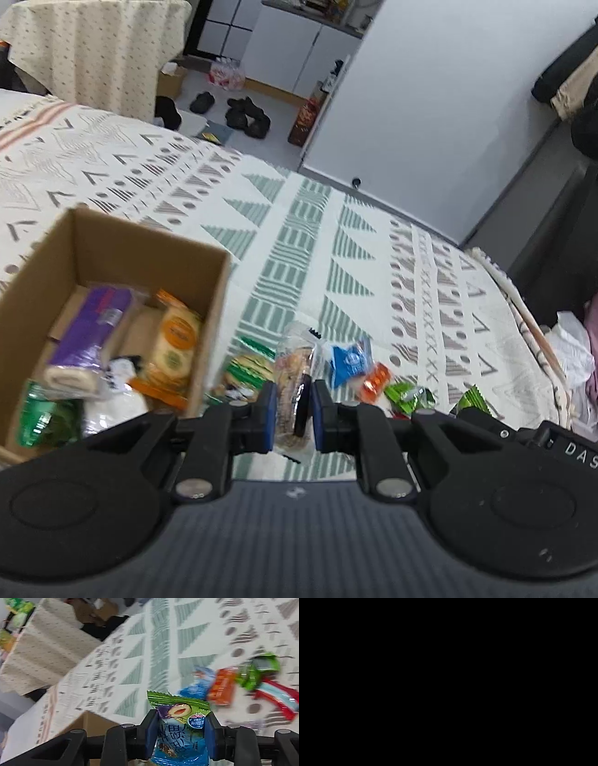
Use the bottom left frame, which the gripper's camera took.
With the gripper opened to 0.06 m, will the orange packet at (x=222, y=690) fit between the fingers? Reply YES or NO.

YES

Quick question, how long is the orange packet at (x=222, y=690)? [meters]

0.051 m

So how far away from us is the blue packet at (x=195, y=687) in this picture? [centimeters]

31.5 cm

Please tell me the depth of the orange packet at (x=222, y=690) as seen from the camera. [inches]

11.4 in

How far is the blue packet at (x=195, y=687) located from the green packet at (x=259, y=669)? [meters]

0.091 m

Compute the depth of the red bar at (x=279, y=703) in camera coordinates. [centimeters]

23.5 cm

